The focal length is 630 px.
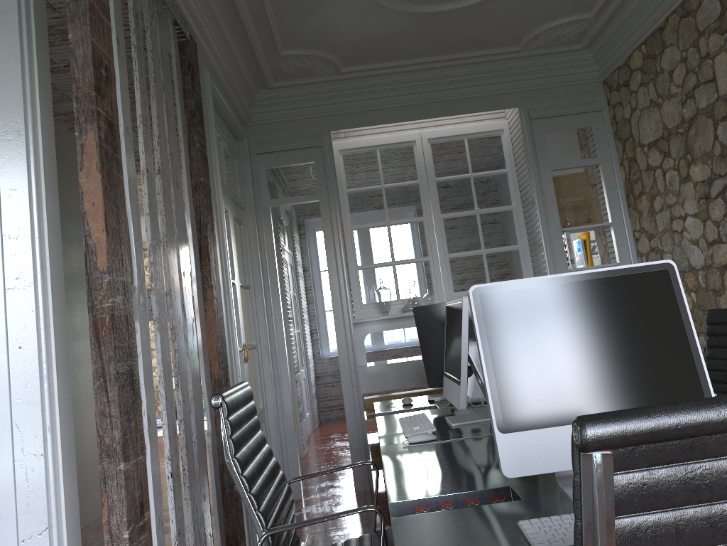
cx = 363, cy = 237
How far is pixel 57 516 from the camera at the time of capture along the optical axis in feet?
6.49

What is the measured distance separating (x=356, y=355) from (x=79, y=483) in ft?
7.17

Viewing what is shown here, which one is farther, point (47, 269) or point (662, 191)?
point (662, 191)

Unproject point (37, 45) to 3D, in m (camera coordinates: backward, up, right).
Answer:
(-2.22, 0.68, -1.15)

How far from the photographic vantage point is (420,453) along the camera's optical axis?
6.60 ft

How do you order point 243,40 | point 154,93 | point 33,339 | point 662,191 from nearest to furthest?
point 33,339, point 154,93, point 243,40, point 662,191

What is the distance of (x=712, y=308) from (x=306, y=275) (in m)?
5.49

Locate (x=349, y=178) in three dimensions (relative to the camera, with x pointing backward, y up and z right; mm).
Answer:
(-5164, 490, -114)

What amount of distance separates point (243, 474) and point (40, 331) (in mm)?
862

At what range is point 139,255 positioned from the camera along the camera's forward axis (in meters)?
2.21

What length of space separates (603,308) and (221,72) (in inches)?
121

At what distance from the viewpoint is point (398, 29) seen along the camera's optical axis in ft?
13.3

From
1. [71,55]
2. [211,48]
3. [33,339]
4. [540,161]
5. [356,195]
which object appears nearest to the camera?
[71,55]

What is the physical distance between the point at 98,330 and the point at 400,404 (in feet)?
5.96

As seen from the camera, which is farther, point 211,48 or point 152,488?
point 211,48

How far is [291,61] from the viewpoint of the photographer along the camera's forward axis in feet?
14.1

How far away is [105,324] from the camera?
1780mm

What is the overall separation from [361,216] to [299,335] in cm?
279

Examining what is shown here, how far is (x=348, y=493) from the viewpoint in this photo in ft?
14.6

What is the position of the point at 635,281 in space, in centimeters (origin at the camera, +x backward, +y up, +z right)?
(-144, -10, 62)

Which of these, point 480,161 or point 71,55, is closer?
point 71,55

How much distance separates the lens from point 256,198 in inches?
187

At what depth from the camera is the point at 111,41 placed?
2.07 metres
